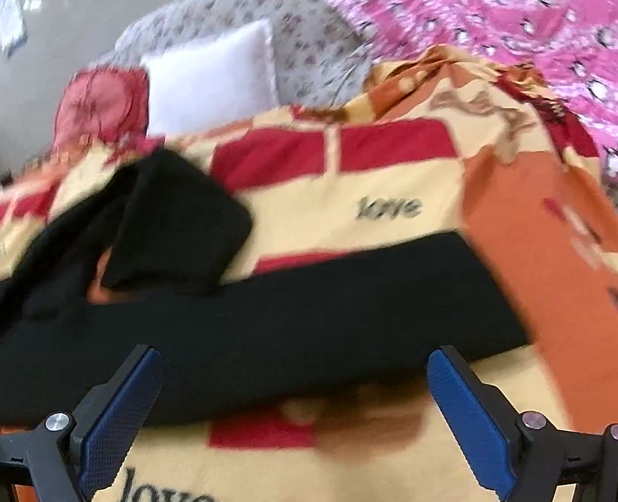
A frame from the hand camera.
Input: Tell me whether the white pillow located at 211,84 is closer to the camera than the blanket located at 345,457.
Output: No
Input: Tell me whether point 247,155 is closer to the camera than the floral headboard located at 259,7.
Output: Yes
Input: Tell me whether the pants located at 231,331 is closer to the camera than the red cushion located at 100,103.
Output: Yes
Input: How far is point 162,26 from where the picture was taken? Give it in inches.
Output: Around 34.1 inches
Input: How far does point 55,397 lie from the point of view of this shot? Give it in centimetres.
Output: Around 16.2 centimetres
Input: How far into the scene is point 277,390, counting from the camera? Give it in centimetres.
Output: Around 16.2 centimetres
